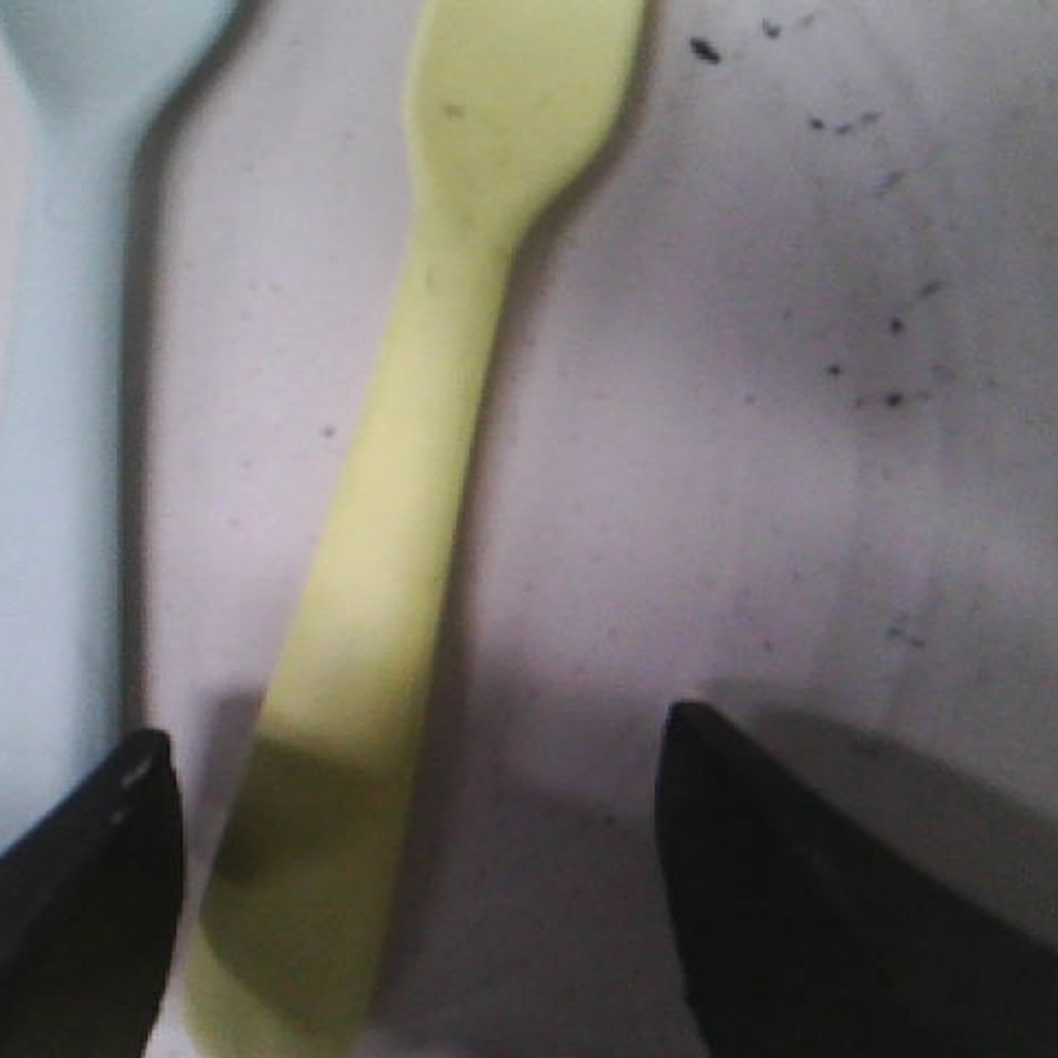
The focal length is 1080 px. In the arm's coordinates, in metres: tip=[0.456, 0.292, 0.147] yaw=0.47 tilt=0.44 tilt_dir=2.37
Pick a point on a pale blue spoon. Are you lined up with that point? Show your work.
Pale blue spoon: pixel (100, 65)
Spot straight below the gripper: (447, 787)
Gap right in the image ≈ -0.037 m
Gap up in the image ≈ 0.084 m
Image right, in the arm's axes = (cos(yaw), sin(yaw)) = (cos(0.47), sin(0.47)) = (0.892, 0.453)
Image up, in the arm's axes = (-sin(yaw), cos(yaw)) = (-0.453, 0.892)
Move = gap right × image right + gap up × image up = -0.037 × (0.892, 0.453) + 0.084 × (-0.453, 0.892) = (-0.071, 0.058) m
Goal = tip + move = (0.456, 0.292) + (-0.071, 0.058) = (0.385, 0.350) m
Length of the move = √((-0.071)² + 0.058²) = 0.092 m
Lined up (within 0.02 m)? 0.092 ≥ 0.02, so no
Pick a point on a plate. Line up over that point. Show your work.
Plate: pixel (801, 446)
Spot straight below the gripper: (447, 787)
Gap right in the image ≈ 0.040 m
Gap up in the image ≈ 0.037 m
Image right, in the arm's axes = (cos(yaw), sin(yaw)) = (cos(0.47), sin(0.47)) = (0.892, 0.453)
Image up, in the arm's axes = (-sin(yaw), cos(yaw)) = (-0.453, 0.892)
Move = gap right × image right + gap up × image up = 0.040 × (0.892, 0.453) + 0.037 × (-0.453, 0.892) = (0.019, 0.051) m
Goal = tip + move = (0.456, 0.292) + (0.019, 0.051) = (0.475, 0.343) m
Length of the move = √(0.019² + 0.051²) = 0.054 m
Lined up to begin with (within 0.02 m)? 0.054 ≥ 0.02, so no
